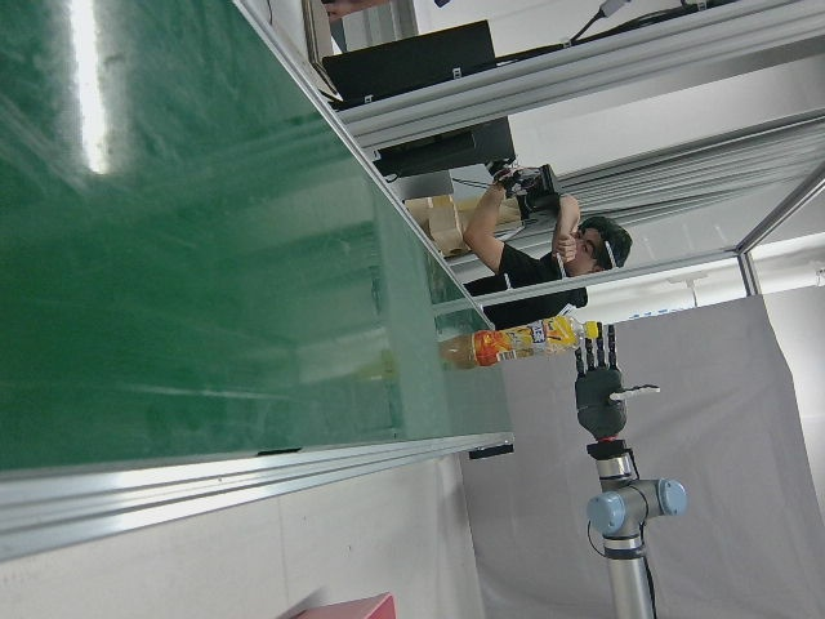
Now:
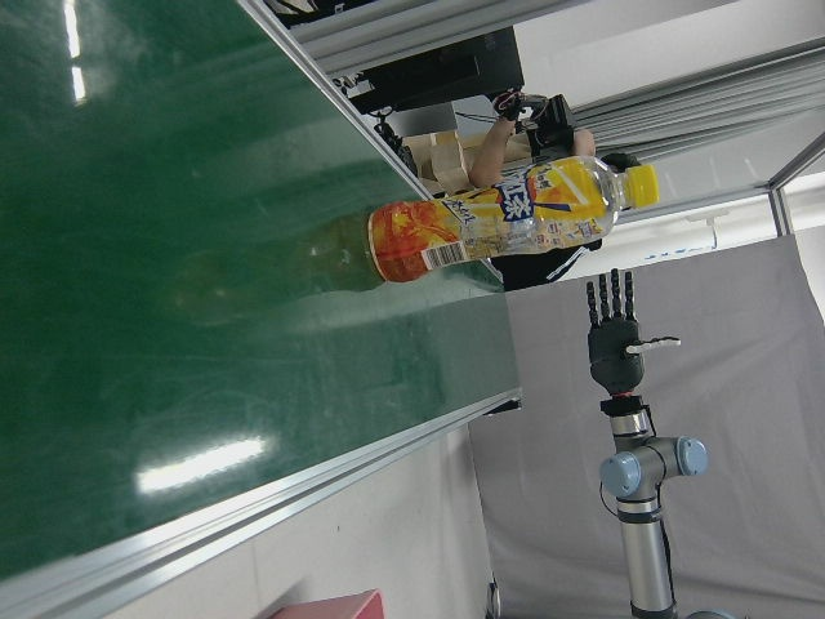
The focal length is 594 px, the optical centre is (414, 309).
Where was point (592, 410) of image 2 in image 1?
[579, 457]
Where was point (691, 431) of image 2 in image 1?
[672, 474]
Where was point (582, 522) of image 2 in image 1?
[571, 567]
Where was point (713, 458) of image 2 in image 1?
[694, 503]
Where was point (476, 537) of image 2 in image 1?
[469, 579]
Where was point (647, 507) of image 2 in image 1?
[632, 543]
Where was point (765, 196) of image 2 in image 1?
[734, 260]
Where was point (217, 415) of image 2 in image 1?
[320, 389]
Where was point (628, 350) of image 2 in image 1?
[612, 397]
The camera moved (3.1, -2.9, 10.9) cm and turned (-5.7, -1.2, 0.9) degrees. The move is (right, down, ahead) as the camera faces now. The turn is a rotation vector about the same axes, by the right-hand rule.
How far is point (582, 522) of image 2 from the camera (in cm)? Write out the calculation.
Match in image 1: (571, 567)
Lens distortion: small
Without the rotation = (571, 567) rotated by (5.7, 1.2, -0.9) degrees = (582, 498)
Parallax in y = 498 − 522 = -24 px
Pixels from centre = 498 − 309 = 189 px
Depth = (focal length × move down − pixels from centre × move ahead) / parallax = (594 × (-2.9) − 189 × 10.9) / (-24) = (-1722.6 − 2060.1) / (-24) = -3782.7 / (-24) = 157.6 cm
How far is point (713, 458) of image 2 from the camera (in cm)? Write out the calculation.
Match in image 1: (694, 503)
Lens distortion: small
Without the rotation = (694, 503) rotated by (5.7, 1.2, -0.9) degrees = (704, 437)
Parallax in y = 437 − 458 = -21 px
Pixels from centre = 437 − 309 = 128 px
Depth = (focal length × move down − pixels from centre × move ahead) / parallax = (594 × (-2.9) − 128 × 10.9) / (-21) = (-1722.6 − 1395.2) / (-21) = -3117.8 / (-21) = 148.5 cm
